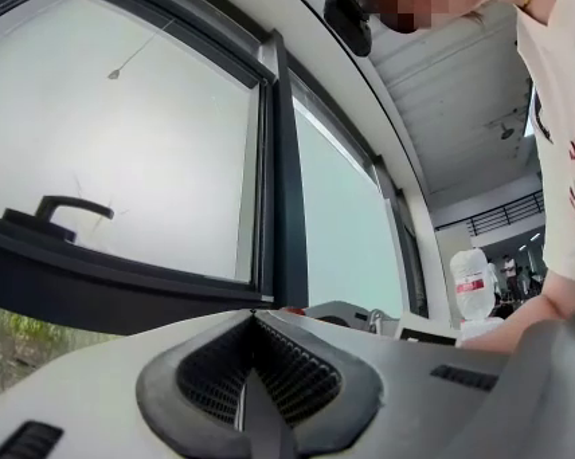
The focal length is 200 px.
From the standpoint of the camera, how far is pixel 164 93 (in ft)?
1.294

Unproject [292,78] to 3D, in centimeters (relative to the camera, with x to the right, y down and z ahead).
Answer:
(6.7, -105.1, 121.0)

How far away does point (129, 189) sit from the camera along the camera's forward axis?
0.297 metres

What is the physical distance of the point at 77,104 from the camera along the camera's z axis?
222 millimetres

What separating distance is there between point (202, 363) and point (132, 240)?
0.317m

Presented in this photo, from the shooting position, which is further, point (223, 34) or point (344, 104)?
point (344, 104)

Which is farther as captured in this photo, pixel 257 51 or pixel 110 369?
pixel 257 51

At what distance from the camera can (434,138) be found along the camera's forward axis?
2352 millimetres

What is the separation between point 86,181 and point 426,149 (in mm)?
3437

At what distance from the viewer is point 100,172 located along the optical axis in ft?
0.840

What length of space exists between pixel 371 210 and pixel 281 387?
1.587 meters

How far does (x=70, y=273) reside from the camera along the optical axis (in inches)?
6.61

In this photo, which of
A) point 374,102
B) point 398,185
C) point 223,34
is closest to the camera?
point 223,34

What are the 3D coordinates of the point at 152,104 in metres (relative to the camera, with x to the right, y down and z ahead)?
(-0.315, -0.300, 0.363)

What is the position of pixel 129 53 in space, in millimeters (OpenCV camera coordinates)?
(-405, -472, 320)

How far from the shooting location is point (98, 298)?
0.192 meters

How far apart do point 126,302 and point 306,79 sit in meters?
1.707

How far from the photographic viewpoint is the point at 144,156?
331mm

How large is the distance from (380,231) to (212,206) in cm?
146.3

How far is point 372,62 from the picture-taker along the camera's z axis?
1.461 meters

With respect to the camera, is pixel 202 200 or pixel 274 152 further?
pixel 274 152

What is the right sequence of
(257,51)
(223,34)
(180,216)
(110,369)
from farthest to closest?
(257,51), (223,34), (180,216), (110,369)

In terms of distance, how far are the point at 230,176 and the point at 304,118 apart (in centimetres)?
76.5
